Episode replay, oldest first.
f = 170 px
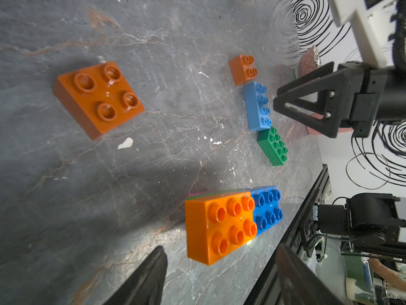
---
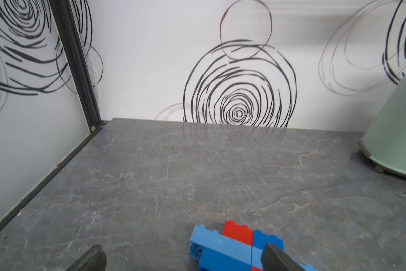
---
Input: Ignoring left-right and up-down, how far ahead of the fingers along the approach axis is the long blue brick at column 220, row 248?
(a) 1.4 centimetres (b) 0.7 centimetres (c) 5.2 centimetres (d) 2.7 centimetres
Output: c
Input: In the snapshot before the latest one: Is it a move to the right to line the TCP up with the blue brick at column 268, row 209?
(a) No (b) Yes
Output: b
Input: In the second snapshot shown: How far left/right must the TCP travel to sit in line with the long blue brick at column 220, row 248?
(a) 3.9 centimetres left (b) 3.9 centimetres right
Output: b
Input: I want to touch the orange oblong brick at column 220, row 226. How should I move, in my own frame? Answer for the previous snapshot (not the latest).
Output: 0.0 centimetres right; 0.8 centimetres up; 0.8 centimetres forward
